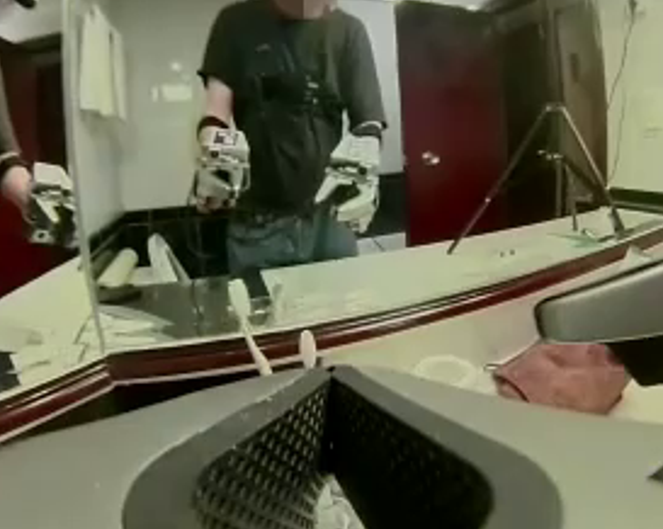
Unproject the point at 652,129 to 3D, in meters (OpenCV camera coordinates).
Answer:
(1.304, -0.474, 1.129)

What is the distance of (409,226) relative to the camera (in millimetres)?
1955

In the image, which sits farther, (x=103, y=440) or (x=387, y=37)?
(x=387, y=37)

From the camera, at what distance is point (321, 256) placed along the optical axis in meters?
1.087

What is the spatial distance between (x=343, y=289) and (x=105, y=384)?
59.8 centimetres

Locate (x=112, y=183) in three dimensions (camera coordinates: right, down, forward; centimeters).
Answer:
(-94.3, -31.8, 140.5)

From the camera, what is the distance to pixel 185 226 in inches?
66.31

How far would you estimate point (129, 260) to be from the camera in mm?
1409

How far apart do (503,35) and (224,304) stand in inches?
86.70

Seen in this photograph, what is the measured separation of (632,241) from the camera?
588mm

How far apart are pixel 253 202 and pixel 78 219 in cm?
70.7

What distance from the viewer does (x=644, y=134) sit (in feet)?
3.821

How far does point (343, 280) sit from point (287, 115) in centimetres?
46.8

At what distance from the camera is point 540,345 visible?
50.6 centimetres

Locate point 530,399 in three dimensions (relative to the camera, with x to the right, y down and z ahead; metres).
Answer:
(0.242, 0.174, 0.425)

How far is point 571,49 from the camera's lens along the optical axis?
137.0 centimetres

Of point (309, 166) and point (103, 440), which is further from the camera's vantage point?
point (309, 166)

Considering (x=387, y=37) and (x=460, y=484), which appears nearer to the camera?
(x=460, y=484)

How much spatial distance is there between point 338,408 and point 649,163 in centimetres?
173.8

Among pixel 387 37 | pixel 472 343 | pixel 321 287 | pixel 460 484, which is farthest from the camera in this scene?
pixel 387 37

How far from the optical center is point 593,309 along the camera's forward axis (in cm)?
17.6

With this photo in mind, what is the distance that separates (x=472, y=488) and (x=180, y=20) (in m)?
1.961

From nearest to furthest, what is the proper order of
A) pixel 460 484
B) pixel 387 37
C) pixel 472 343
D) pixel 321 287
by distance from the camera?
pixel 460 484 → pixel 472 343 → pixel 321 287 → pixel 387 37
